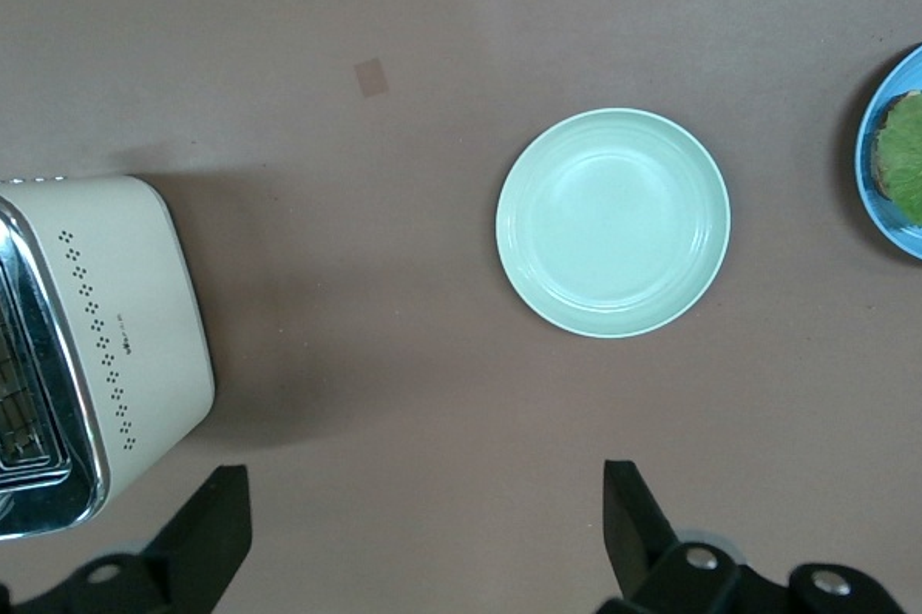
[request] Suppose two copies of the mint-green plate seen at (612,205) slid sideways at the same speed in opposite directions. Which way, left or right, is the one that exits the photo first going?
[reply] right
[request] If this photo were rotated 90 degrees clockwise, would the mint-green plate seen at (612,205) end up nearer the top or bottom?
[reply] bottom
